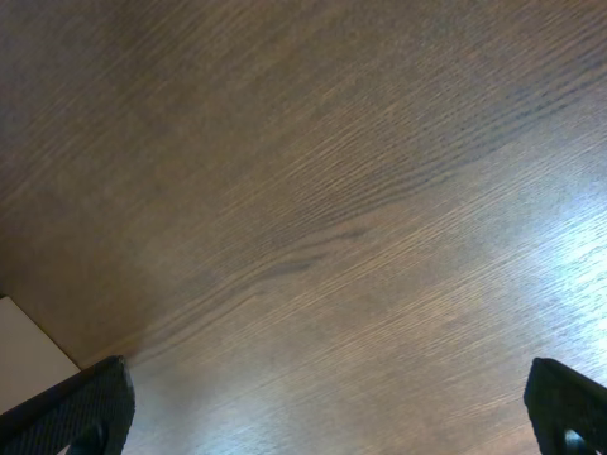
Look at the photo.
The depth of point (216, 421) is 15.3 inches.
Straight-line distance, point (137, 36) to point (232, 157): 4.1 inches.
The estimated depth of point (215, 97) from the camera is 11.7 inches.
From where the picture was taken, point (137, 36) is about 11.5 inches away.
